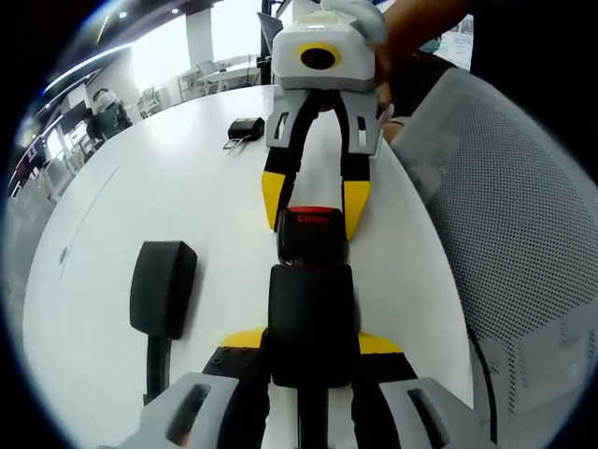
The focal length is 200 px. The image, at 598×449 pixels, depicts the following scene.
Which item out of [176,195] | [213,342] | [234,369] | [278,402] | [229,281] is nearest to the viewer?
[234,369]

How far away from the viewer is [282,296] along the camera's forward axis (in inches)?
4.12

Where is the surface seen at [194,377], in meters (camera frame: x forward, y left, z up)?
(0.052, 0.043, -0.053)

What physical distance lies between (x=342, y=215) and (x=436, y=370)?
5.96 inches

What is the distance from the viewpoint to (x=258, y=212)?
18.1 cm

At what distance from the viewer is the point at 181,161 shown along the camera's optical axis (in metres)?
0.234

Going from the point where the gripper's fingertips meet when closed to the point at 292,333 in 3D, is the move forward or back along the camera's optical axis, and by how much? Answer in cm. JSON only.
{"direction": "back", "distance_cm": 2.1}

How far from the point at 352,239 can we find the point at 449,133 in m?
0.190

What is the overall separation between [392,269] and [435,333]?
68 mm

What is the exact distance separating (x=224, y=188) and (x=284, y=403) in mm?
207

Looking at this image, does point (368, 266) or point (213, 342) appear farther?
point (368, 266)

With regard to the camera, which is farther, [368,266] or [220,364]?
[368,266]

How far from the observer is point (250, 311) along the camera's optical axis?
0.131 metres

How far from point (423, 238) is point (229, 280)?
0.180m

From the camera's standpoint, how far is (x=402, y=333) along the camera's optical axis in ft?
0.405

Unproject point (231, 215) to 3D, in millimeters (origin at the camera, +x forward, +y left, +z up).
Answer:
(178, 72, 21)

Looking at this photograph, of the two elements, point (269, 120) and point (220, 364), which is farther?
point (269, 120)

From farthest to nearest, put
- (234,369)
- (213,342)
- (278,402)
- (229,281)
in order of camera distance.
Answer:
(229,281), (213,342), (278,402), (234,369)

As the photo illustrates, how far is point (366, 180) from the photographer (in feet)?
0.486

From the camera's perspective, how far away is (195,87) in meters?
2.431

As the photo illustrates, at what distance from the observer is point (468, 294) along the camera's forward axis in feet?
0.454

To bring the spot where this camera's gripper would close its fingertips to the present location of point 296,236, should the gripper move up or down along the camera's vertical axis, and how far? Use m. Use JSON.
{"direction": "up", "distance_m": 0.060}

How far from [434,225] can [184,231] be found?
0.892 ft

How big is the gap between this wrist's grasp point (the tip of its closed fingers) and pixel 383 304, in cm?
5.9

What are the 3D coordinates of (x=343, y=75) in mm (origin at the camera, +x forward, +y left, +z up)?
(109, -27, 121)

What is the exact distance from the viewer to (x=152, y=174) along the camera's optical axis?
0.728 feet

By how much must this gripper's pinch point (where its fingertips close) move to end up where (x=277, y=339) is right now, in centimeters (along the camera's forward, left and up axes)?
(-2.2, 1.9, 0.5)
